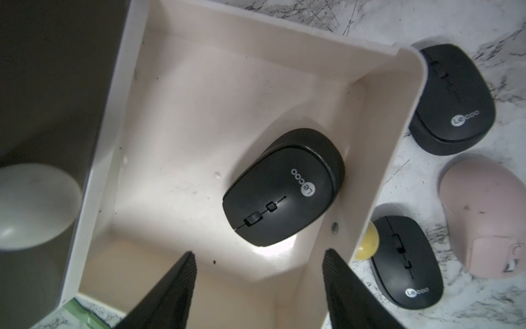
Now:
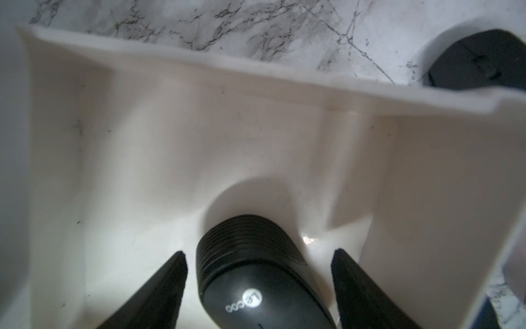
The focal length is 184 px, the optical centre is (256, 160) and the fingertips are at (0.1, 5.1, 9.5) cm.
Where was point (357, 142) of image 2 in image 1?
[338, 106]
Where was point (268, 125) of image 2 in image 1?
[276, 85]
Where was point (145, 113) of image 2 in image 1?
[186, 68]
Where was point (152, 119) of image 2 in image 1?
[192, 73]
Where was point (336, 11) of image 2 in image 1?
[335, 18]
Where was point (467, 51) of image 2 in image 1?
[428, 57]
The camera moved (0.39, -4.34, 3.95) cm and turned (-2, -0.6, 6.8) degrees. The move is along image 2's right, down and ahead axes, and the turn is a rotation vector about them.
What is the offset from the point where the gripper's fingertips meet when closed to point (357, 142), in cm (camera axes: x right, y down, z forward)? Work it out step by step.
Same point in image 1: (338, 106)
Lens distortion: small
Corrected for the turn = (338, 106) rotated by (2, 0.6, -6.8) degrees = (334, 89)
Disparity in y = 89 - 142 = -53 px
Pixels from centre = 89 - 160 = -71 px
Depth = (focal length * move down - pixels from centre * move ahead) / disparity = (184 * (-4.34) - (-71) * 3.95) / (-53) = (-798.56 - (-280.45)) / (-53) = -518.11 / (-53) = 9.8 cm
Right of the camera = (x - centre x) * depth / focal length = (357 - 256) * 9.8 / 184 = 5.4 cm
Down from the camera = (y - centre y) * depth / focal length = (142 - 160) * 9.8 / 184 = -1.0 cm
Offset = (right, down, depth) - fingertips = (5.4, -1.0, 9.8) - (0.1, 5.1, 9.5) = (5.3, -6.1, 0.3) cm
Between the fingers? no
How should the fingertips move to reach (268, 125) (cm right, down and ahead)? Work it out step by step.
Same point in image 1: (276, 85)
Lens distortion: small, but non-square pixels can throw off triangulation
Estimated depth ~ 10.7 cm
Right of the camera = (x - centre x) * depth / focal length = (268 - 256) * 10.7 / 184 = 0.7 cm
Down from the camera = (y - centre y) * depth / focal length = (125 - 160) * 10.7 / 184 = -2.0 cm
Offset = (right, down, depth) - fingertips = (0.7, -2.0, 10.7) - (0.1, 5.1, 9.5) = (0.6, -7.1, 1.2) cm
Between the fingers? no
